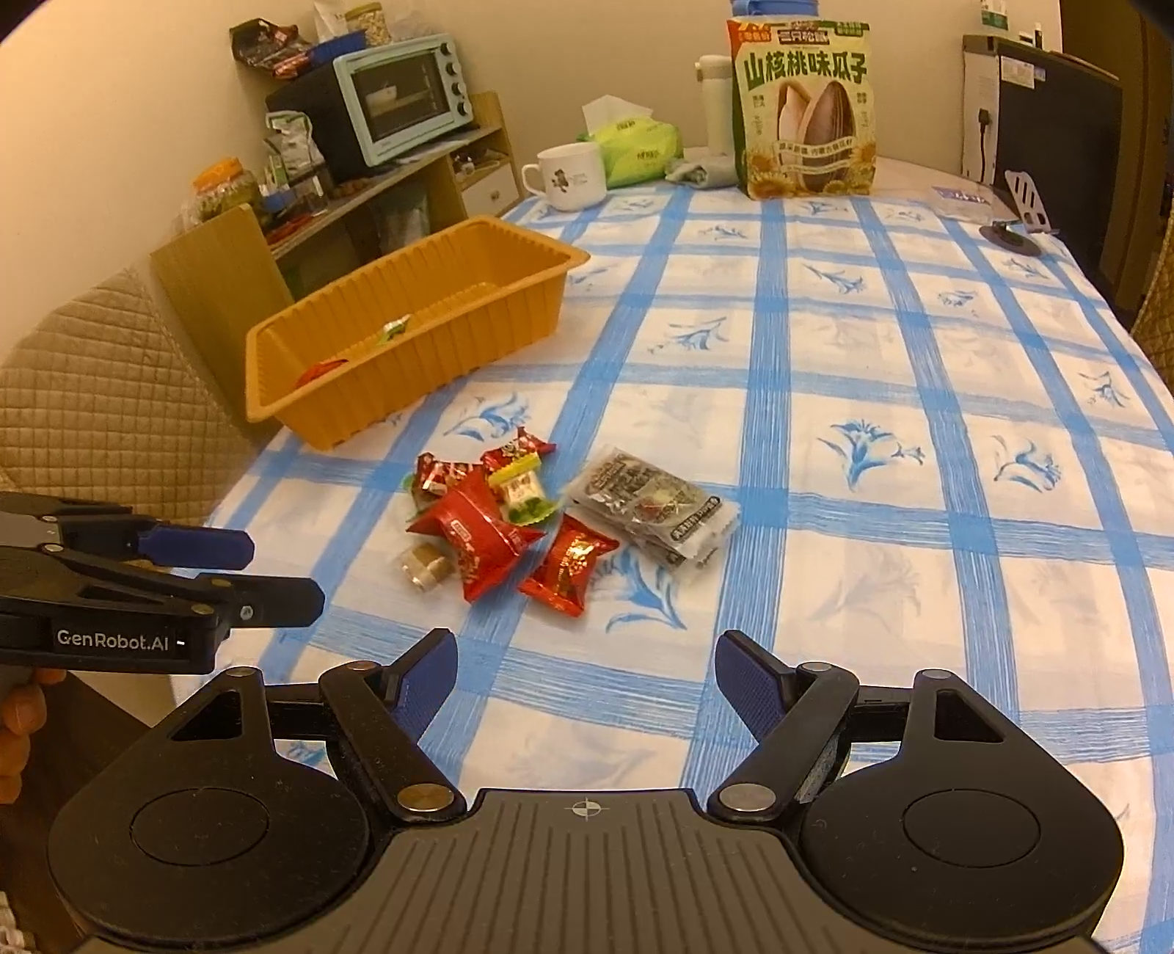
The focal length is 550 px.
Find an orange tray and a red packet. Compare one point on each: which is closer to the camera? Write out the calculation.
Orange tray: pixel (467, 323), depth ≈ 37.4 cm
Red packet: pixel (564, 571), depth ≈ 25.5 cm
Comparison: 25.5 < 37.4
Answer: red packet
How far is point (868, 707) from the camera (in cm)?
7.7
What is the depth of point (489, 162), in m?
1.288
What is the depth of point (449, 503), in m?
0.277
